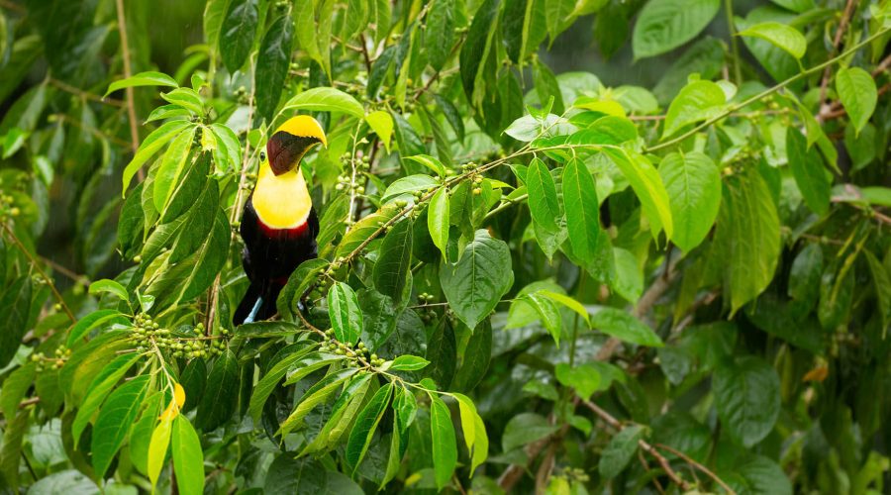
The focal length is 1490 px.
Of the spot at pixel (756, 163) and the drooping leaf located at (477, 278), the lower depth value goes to the drooping leaf located at (477, 278).
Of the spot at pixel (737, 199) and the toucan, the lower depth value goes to the toucan.
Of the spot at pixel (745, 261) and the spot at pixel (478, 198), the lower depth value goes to the spot at pixel (478, 198).
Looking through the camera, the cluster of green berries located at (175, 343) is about 2.62 m away.
